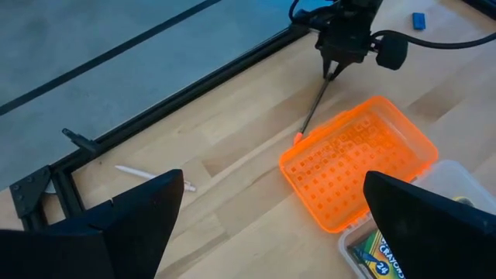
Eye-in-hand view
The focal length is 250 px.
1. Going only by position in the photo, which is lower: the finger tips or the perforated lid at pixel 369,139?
the finger tips
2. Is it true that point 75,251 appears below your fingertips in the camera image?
yes
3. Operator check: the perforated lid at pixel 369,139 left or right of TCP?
right
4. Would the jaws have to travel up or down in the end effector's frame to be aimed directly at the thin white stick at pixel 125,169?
down
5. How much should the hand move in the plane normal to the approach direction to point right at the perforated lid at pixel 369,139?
18.7 cm to the right, 8.3 cm down
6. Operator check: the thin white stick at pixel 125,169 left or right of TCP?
left
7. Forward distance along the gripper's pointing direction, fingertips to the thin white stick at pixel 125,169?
27.3 cm
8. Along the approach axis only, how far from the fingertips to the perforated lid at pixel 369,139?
29.6 cm
